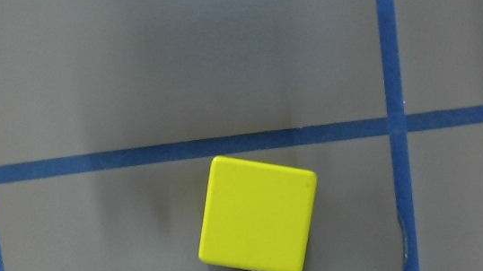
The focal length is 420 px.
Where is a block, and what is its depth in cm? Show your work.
Location: (258, 211)
Edges: (248, 269), (265, 163)
Size in pixels = sqrt((265 - 248)^2 + (269 - 163)^2) = 107 px
Real size ≈ 4.9 cm
Distance = focal length * real size / size in pixels = 420 * 4.9 / 107 = 19.2 cm
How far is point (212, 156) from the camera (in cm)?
23.4
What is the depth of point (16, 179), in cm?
23.1
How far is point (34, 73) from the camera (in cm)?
22.8
